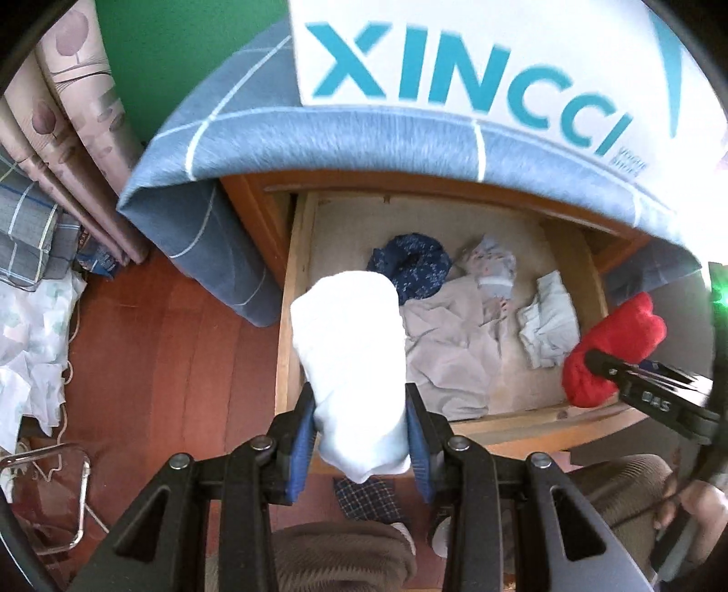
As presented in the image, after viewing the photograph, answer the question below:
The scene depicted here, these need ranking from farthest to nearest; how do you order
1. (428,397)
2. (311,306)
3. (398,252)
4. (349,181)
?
(398,252) > (428,397) > (349,181) > (311,306)

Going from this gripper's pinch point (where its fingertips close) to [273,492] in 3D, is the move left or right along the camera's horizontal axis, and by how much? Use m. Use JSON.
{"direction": "left", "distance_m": 0.023}

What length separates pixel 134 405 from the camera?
1.644 ft

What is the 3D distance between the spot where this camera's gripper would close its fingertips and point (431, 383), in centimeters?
14.7

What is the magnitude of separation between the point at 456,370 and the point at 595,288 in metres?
0.228

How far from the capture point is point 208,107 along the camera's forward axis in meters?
0.104

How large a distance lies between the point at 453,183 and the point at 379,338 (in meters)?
0.140

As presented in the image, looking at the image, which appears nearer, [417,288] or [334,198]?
[417,288]

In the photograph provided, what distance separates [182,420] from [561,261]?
0.781 metres

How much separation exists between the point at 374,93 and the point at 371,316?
0.100 meters

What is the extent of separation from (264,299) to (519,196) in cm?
29.7

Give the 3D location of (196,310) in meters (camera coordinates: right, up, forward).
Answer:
(-0.385, 0.004, 0.583)

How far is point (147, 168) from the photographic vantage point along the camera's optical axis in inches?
3.62

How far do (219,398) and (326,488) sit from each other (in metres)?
0.289

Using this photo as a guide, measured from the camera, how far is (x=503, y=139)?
0.101 metres

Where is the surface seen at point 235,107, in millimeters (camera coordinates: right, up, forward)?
(-62, 103, 102)

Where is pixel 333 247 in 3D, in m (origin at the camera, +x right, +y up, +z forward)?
(-0.032, 0.078, 0.334)

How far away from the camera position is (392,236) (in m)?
0.340

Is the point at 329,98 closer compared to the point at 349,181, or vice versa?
the point at 329,98

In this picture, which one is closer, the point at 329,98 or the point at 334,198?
the point at 329,98

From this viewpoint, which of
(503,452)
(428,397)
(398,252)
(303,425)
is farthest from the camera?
(398,252)

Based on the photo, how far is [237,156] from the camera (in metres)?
0.096

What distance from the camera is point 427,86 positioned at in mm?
89

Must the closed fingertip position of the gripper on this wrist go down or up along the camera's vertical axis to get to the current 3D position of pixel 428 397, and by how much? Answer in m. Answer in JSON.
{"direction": "down", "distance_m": 0.044}

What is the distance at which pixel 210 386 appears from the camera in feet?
1.741

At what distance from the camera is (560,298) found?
10.98 inches

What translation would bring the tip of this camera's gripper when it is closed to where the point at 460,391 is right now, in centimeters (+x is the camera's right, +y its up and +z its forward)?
(9.3, -3.9, 11.1)
